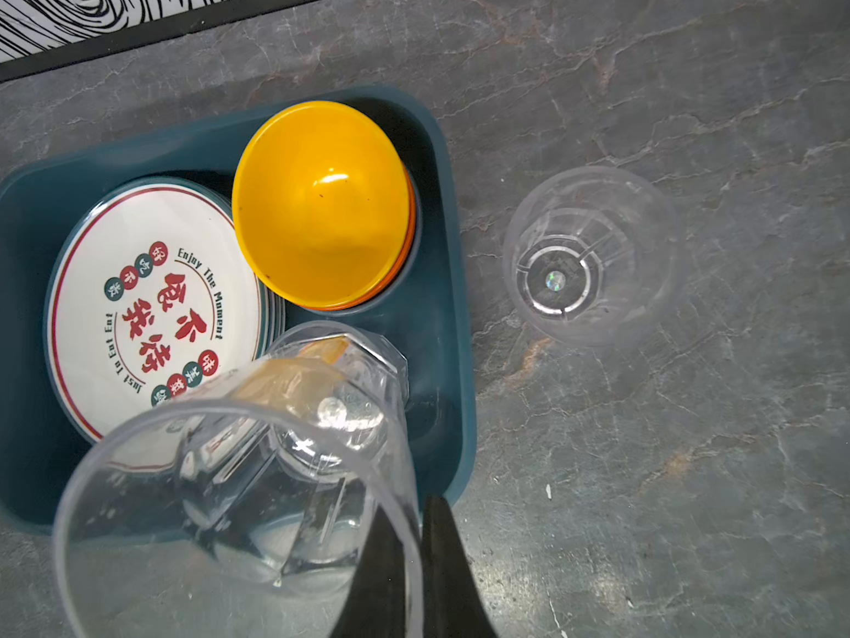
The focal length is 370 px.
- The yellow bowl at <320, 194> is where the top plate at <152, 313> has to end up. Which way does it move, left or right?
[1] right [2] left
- 1
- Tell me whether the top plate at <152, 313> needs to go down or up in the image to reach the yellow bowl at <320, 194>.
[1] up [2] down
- 1
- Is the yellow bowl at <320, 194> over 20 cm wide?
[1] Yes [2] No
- 2
